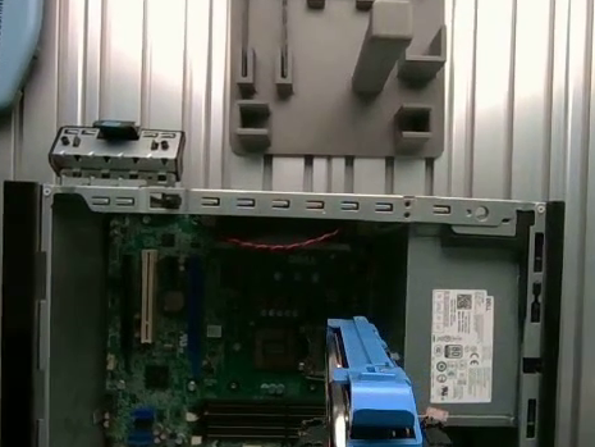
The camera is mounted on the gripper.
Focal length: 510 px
sensor-to-grey fixture plate located at (342, 62) distance: 50.0 cm
line length point (406, 243) to point (467, 268): 4.5 cm
camera proximity point (316, 90) vs point (467, 268): point (467, 268)
farther from lens, point (355, 7) or point (401, 41): point (355, 7)
camera proximity point (493, 438) vs point (143, 81): point (493, 438)
the power supply located at (462, 343) range from camera: 33.2 cm
camera range to point (406, 243): 34.3 cm
